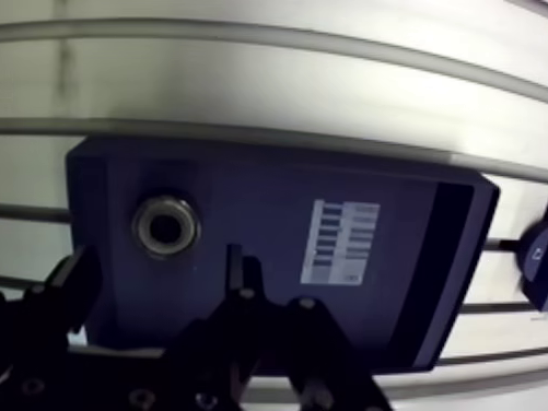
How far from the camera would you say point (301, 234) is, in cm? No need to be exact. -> 22 centimetres.
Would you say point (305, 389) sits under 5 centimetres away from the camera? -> No.
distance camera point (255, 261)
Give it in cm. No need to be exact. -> 16 centimetres.
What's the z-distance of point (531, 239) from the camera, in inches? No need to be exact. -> 9 inches.
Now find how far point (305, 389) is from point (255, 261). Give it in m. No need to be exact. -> 0.06 metres.
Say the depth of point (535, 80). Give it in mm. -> 202 millimetres.
